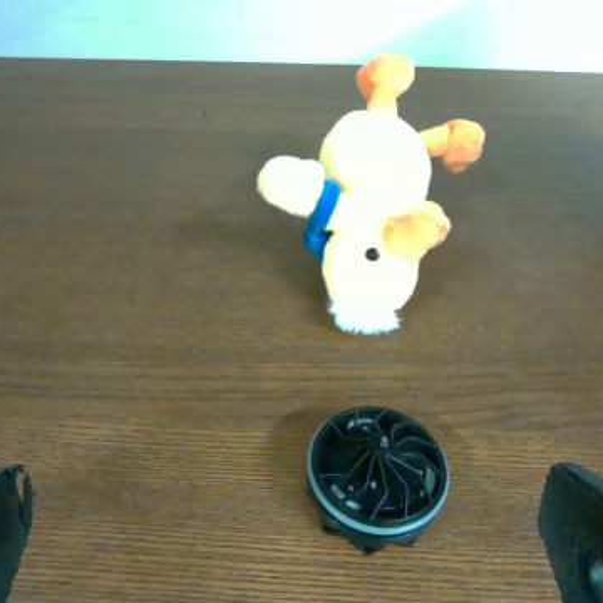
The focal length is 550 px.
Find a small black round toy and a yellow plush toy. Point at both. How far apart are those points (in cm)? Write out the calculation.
Small black round toy: at (377, 461), depth: about 19.7 cm
Yellow plush toy: at (359, 191), depth: about 27.5 cm
Offset in the image plane: about 11.4 cm
Depth offset = 27.5 - 19.7 = 7.8 cm
Total distance = sqrt(offset in the image plane^2 + depth offset^2) = sqrt(11.4^2 + 7.8^2) = 13.8 cm
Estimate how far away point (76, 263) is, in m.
0.317
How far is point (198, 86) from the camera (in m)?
0.503
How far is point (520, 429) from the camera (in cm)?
23.8
